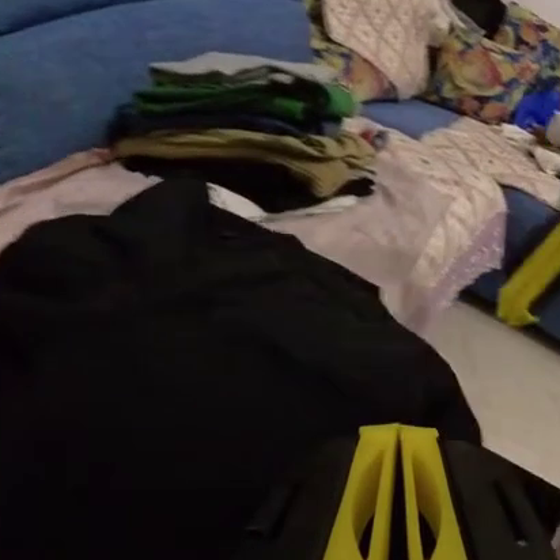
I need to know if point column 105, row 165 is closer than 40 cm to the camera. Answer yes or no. no
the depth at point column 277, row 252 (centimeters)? 47.5 cm
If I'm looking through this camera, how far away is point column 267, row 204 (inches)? 24.4 in
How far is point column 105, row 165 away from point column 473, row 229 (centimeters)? 80.2 cm
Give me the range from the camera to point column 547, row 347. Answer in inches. 52.4 in
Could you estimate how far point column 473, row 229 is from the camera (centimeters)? 84.5 cm
